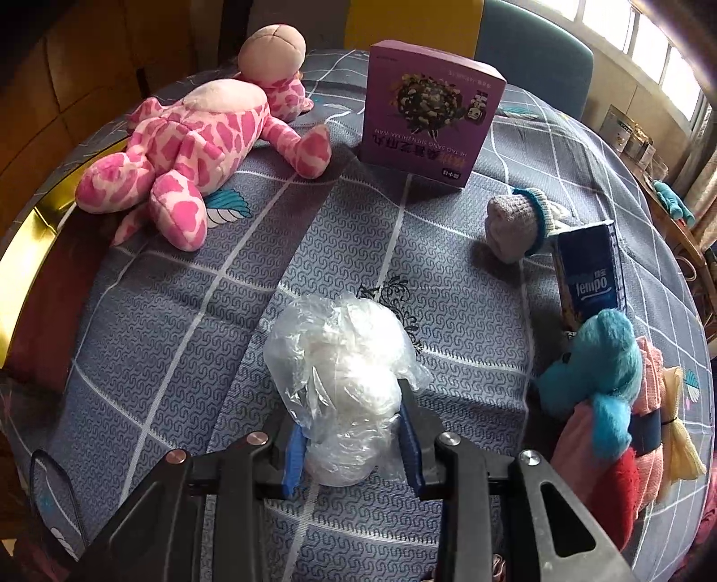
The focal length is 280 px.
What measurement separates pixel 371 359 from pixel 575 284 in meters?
0.152

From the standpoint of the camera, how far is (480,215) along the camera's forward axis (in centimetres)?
20.6

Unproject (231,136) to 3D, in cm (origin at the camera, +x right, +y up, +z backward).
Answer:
(-9.0, 13.2, -16.1)

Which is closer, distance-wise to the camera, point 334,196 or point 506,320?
point 506,320

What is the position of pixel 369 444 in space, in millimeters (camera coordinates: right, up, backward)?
(6, -47, -90)

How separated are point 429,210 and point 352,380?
6.43 inches

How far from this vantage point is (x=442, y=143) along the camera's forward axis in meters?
0.187

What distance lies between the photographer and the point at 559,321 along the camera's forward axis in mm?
161

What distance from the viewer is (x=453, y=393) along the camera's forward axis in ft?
0.434

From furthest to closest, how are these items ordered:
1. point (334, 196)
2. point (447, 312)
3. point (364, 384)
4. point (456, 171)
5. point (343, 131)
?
point (343, 131)
point (456, 171)
point (334, 196)
point (447, 312)
point (364, 384)

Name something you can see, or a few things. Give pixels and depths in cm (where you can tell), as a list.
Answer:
- blue plush toy (596, 367)
- purple box (430, 117): 16.8 cm
- blue Tempo tissue pack (589, 278)
- crumpled clear plastic bag (343, 358)
- pink spotted plush giraffe (193, 143): 13.7 cm
- grey knit sock (516, 224): 15.7 cm

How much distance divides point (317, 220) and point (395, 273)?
0.196ft

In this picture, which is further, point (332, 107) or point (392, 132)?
point (332, 107)

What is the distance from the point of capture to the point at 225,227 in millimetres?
175

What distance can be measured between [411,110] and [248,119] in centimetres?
13.0

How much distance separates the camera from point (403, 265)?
6.62 inches

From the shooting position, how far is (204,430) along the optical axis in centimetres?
11.4

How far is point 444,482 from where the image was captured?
64 millimetres
